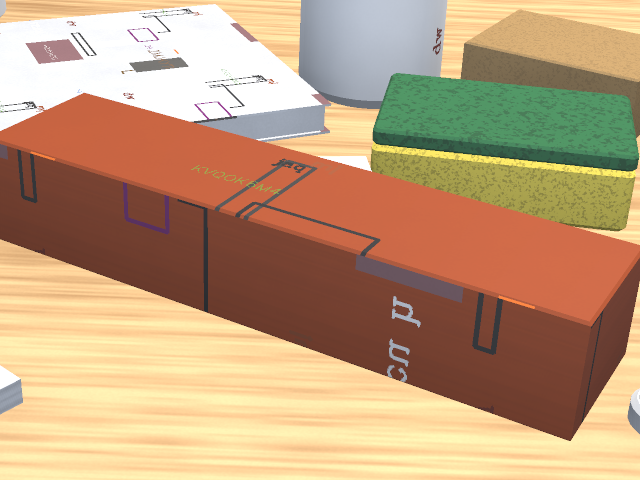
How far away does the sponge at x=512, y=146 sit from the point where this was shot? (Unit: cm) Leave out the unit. 40.1
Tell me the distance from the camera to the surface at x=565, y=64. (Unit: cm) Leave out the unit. 47.4
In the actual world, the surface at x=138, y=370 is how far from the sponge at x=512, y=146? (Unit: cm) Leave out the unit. 15.4
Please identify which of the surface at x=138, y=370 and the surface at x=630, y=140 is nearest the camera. surface at x=138, y=370
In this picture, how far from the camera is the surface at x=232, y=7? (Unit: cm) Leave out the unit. 62.0
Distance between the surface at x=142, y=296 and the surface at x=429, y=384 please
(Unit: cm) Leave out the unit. 9.6
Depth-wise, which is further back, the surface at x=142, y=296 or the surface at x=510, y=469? surface at x=142, y=296
